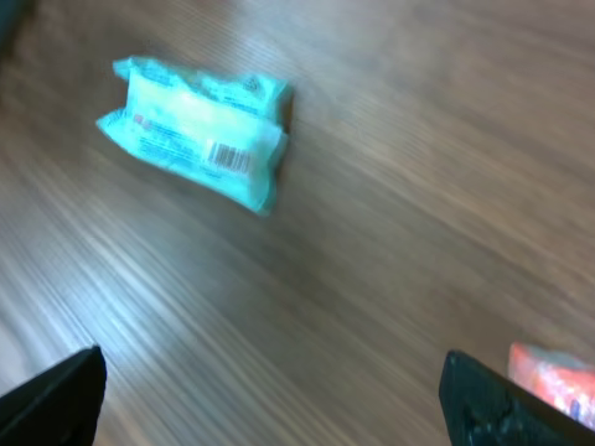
Measuring how far the green packet @ (197, 124) is from the red-orange snack packet @ (583, 392), with the tape's end hooked on the red-orange snack packet @ (583, 392), which way does the tape run across the photo: left or right?
Left

Suppose the green packet @ (197, 124) stays put and the red-orange snack packet @ (583, 392) is blown away from it. Would the red-orange snack packet @ (583, 392) drift to the right in the photo?
Yes

If the items were numbered upward starting from the bottom of the picture, which of the red-orange snack packet @ (583, 392) or the green packet @ (197, 124) gets the smaller number?
The red-orange snack packet

